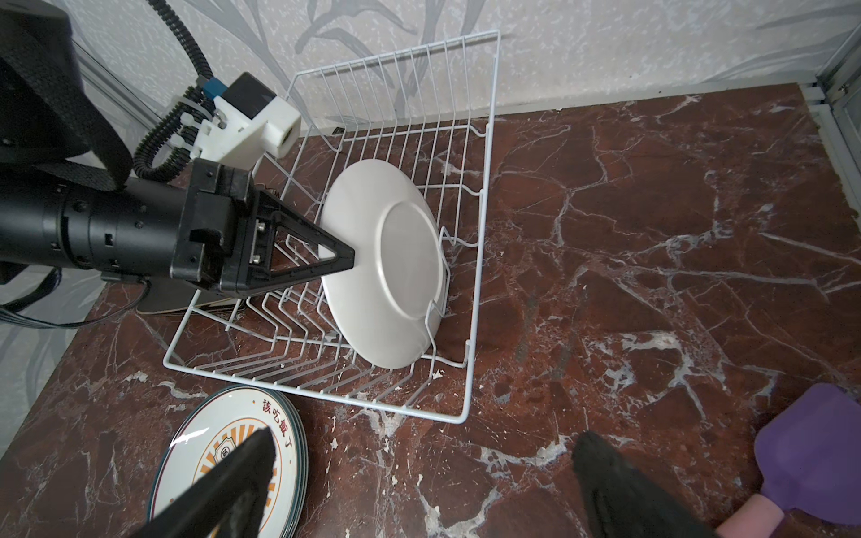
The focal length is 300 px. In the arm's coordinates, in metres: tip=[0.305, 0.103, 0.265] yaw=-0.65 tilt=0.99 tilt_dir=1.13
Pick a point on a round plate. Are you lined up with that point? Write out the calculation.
Round plate: at (378, 215)
Spot straight below the gripper: (489, 443)
Gap right in the picture ≈ -0.073 m
Gap up in the picture ≈ 0.180 m
Picture right, in the arm's axes = (cos(yaw), sin(yaw)) = (cos(-0.65), sin(-0.65)) = (0.796, -0.605)
Picture up, in the arm's axes = (-sin(yaw), cos(yaw)) = (0.605, 0.796)
Move = gap right × picture right + gap up × picture up = -0.073 × (0.796, -0.605) + 0.180 × (0.605, 0.796) = (0.051, 0.187) m
New position = tip + move = (0.305, 0.103) + (0.051, 0.187) = (0.356, 0.290) m
Distance to move = √(0.051² + 0.187²) = 0.194 m
Lined up (within 0.02 m)? 0.194 ≥ 0.02, so no
